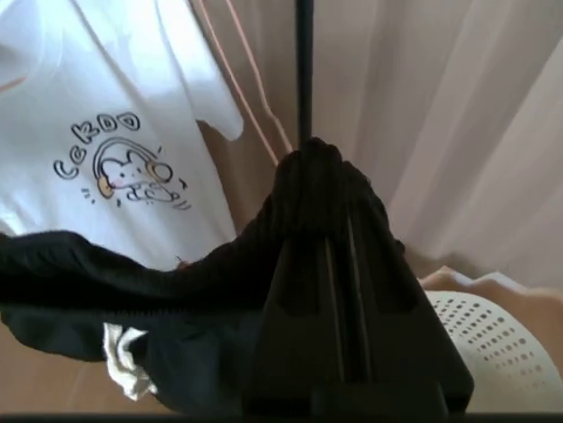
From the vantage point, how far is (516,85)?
0.63 metres

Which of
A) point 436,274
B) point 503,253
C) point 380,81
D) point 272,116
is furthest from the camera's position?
point 436,274

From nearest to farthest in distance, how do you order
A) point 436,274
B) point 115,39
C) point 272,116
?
point 115,39
point 272,116
point 436,274

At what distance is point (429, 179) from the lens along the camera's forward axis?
92.8 cm

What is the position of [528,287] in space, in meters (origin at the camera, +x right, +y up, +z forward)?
(0.887, -0.271, 1.317)

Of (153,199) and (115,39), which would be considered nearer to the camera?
(115,39)

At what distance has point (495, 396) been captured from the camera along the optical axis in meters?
1.09

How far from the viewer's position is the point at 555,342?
122.1cm

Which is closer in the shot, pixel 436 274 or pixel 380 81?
pixel 380 81

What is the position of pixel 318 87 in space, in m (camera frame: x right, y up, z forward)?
(0.074, 0.242, 0.747)

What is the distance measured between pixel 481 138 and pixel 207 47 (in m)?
0.56

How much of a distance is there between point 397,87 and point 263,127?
0.33 meters

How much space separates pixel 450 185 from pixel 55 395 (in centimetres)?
133.2

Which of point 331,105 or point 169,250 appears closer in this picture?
point 331,105

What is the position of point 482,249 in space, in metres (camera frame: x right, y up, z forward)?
(0.628, -0.118, 1.155)

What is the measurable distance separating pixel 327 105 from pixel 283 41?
0.543 ft

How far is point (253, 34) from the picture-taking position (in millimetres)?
698

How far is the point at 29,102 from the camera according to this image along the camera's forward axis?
0.54m

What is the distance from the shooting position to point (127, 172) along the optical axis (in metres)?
0.74

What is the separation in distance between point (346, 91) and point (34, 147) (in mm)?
547

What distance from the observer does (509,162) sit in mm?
787

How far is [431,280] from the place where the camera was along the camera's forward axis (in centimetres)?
133.0

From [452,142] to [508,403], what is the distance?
2.539 ft
